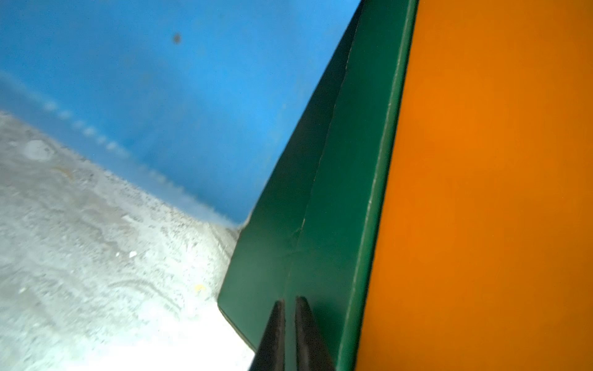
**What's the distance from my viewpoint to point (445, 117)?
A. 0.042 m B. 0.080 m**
B. 0.080 m

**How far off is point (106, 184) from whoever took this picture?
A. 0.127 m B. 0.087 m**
A. 0.127 m

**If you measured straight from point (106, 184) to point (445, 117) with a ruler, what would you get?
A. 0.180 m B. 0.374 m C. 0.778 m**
A. 0.180 m

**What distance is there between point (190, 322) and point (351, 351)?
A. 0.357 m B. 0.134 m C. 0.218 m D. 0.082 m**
B. 0.134 m

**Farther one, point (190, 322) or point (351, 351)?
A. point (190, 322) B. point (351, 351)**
A. point (190, 322)

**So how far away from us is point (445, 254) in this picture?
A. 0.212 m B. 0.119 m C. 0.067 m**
C. 0.067 m

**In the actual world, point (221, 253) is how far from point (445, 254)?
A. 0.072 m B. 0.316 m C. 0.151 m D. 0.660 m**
C. 0.151 m

